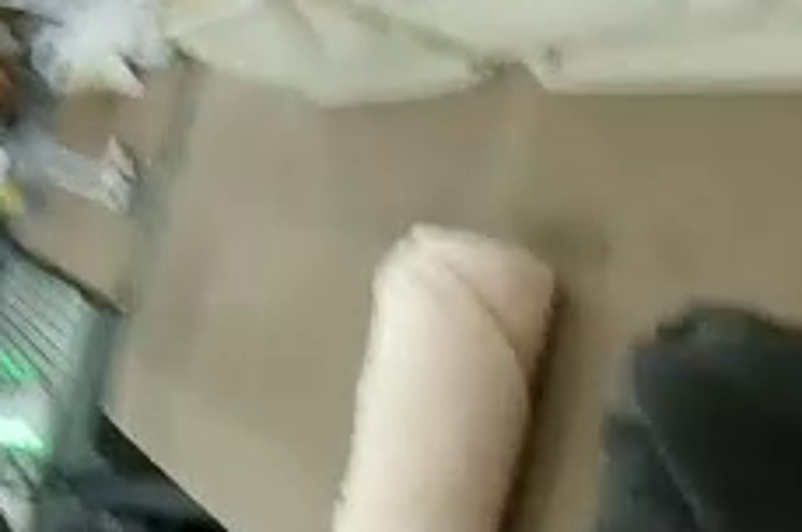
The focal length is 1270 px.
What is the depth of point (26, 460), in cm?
207.1
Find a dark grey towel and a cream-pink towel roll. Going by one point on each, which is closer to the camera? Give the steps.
Dark grey towel: pixel (733, 432), depth ~ 37.4 cm
Cream-pink towel roll: pixel (460, 320), depth ~ 54.4 cm
Compare the depths: 37.4 < 54.4
Answer: dark grey towel
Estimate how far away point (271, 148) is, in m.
0.970
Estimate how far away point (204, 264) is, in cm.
103.5
